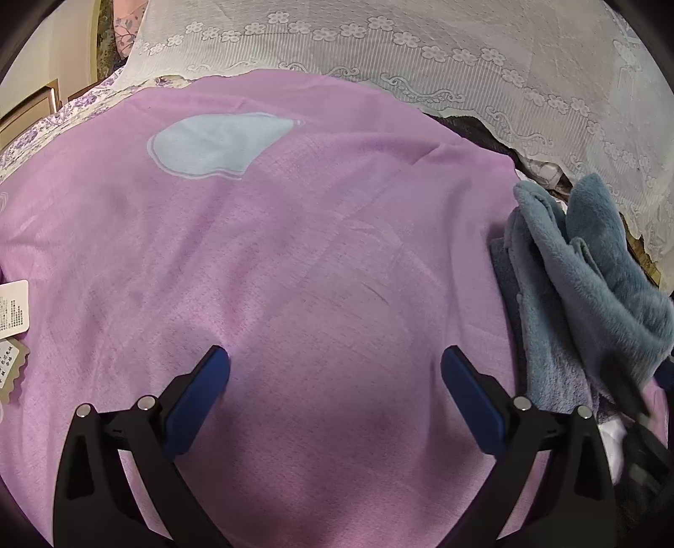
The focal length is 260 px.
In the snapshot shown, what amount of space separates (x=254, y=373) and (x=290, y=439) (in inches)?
1.31

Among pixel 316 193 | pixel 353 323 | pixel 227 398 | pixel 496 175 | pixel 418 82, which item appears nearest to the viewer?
pixel 227 398

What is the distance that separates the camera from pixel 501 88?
33.4cm

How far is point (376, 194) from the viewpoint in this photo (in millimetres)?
199

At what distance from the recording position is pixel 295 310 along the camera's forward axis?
12.7cm

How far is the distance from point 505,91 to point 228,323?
60.5cm

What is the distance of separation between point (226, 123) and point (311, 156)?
114 mm

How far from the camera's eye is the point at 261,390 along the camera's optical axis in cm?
10.2

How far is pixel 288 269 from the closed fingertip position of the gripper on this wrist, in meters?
0.047

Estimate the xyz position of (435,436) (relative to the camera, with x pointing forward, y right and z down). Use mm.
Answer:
(106, 51, 81)

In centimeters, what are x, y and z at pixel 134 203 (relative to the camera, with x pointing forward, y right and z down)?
(14.3, -14.8, -5.4)

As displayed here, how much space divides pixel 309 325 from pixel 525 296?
0.150 m

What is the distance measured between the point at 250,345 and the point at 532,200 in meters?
0.206

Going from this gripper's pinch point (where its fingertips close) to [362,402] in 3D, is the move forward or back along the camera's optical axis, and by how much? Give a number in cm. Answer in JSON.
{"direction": "back", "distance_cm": 2.3}

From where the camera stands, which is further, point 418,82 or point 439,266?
point 418,82

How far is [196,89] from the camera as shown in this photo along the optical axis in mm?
313

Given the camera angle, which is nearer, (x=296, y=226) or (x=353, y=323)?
(x=353, y=323)

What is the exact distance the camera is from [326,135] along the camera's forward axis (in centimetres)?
21.6

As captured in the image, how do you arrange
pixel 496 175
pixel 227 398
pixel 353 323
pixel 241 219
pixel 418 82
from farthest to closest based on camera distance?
1. pixel 418 82
2. pixel 496 175
3. pixel 241 219
4. pixel 353 323
5. pixel 227 398

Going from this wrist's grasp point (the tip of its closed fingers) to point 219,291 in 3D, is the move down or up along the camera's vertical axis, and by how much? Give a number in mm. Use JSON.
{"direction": "up", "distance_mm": 27}

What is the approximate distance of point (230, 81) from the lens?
1.150 ft

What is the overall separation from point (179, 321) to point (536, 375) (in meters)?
0.218

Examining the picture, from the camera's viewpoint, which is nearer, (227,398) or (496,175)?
(227,398)

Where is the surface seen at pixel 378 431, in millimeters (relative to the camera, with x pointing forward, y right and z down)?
(101, 20, 70)

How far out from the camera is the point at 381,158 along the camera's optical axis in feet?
0.774

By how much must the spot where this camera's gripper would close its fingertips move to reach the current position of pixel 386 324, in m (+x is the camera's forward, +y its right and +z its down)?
(0.003, 0.028, -0.010)

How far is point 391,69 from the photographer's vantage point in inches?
15.43
